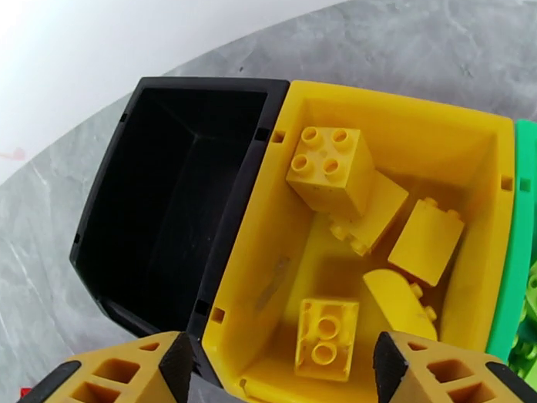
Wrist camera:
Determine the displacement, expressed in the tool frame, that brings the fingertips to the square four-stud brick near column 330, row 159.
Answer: 0.021 meters to the right, 0.028 meters up and 0.081 meters forward
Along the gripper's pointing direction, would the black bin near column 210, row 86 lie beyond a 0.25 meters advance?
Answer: no
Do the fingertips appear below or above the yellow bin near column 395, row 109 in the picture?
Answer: below
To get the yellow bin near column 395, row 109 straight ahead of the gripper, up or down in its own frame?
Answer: up
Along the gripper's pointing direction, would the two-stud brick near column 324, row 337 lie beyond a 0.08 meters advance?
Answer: no
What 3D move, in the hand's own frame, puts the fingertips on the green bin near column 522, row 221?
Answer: 0.101 meters to the right, 0.022 meters up and 0.032 meters forward
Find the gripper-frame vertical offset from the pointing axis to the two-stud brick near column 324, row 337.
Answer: 0.059 meters down
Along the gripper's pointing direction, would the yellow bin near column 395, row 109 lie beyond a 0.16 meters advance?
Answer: no
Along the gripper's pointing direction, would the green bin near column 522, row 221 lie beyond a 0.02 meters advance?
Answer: yes
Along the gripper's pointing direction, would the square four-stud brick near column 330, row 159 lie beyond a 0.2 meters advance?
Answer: no
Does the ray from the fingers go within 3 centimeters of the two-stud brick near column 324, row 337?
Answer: no
